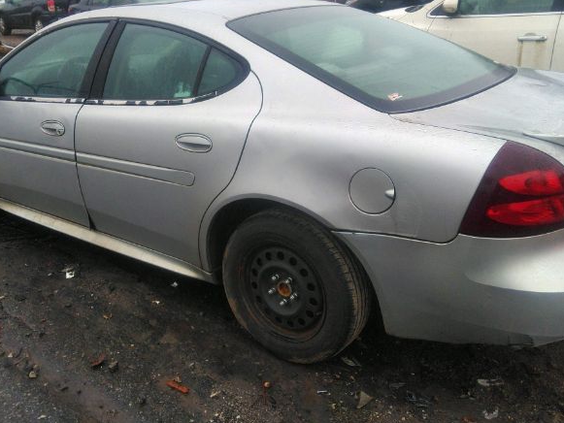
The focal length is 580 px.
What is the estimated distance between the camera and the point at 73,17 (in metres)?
3.32

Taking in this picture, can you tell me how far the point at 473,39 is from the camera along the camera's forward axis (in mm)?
5294

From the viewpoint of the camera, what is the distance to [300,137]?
2.28 metres

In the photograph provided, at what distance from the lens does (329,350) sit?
2.46 meters

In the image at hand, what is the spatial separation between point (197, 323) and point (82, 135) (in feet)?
3.80

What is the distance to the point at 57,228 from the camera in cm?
342

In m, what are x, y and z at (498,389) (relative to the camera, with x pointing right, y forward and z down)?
(0.89, 2.46, 0.73)

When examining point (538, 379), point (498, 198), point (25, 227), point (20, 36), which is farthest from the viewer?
point (20, 36)

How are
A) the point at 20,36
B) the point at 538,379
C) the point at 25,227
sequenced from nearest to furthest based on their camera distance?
1. the point at 538,379
2. the point at 25,227
3. the point at 20,36

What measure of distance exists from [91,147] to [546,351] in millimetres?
2388

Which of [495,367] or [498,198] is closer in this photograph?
[498,198]

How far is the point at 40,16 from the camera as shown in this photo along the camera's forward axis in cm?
1692

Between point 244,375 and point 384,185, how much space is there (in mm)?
1092

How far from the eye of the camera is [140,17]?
2.97 metres

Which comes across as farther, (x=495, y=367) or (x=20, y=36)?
(x=20, y=36)

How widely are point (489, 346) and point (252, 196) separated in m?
1.31

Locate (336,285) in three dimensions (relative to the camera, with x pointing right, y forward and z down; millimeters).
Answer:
(213, 2303, 292)

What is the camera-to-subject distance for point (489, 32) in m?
5.20

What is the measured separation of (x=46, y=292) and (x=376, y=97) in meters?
2.18

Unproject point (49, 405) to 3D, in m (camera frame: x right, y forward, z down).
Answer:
(-0.98, 2.39, 0.81)

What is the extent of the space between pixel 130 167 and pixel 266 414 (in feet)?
4.35

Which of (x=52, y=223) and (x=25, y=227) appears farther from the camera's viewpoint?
(x=25, y=227)

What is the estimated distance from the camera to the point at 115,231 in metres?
3.12
